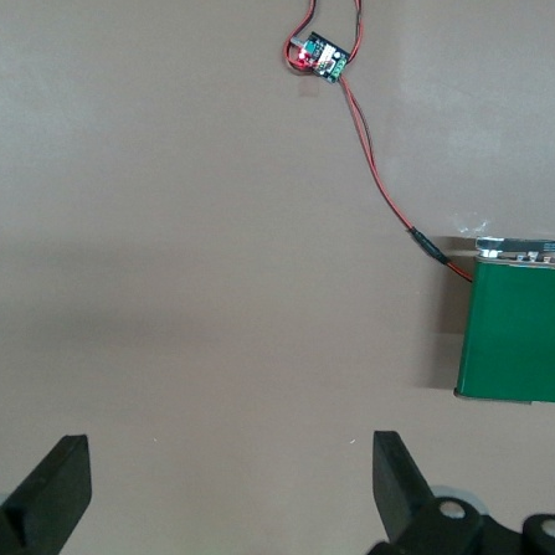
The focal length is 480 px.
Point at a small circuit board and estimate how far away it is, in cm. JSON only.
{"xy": [319, 55], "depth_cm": 51.9}
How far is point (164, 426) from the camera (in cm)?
60.9
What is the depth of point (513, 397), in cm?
52.2
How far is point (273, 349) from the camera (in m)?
0.589
